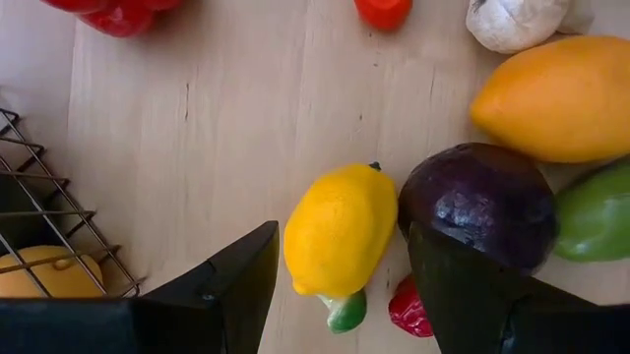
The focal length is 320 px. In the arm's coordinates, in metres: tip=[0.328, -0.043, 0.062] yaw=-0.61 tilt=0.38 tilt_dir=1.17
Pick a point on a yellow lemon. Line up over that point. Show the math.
Yellow lemon: pixel (339, 231)
Spot straight below the gripper: (347, 226)
Offset right in the image ≈ -0.003 m
Offset up in the image ≈ -0.002 m
Image right, in the arm's axes = (cos(yaw), sin(yaw)) = (cos(-0.61), sin(-0.61)) = (0.820, -0.573)
Image up, in the arm's axes = (-sin(yaw), cos(yaw)) = (0.573, 0.820)
Move = offset right * image right + offset up * image up = -0.003 * (0.820, -0.573) + (-0.002) * (0.573, 0.820) = (-0.004, 0.000) m
Target = tip + move = (0.328, -0.043) + (-0.004, 0.000) = (0.324, -0.043) m
Length of the move = sqrt((-0.004)^2 + 0.000^2) = 0.004 m
Lined up to begin with (within 0.02 m)? 0.004 < 0.02, so yes
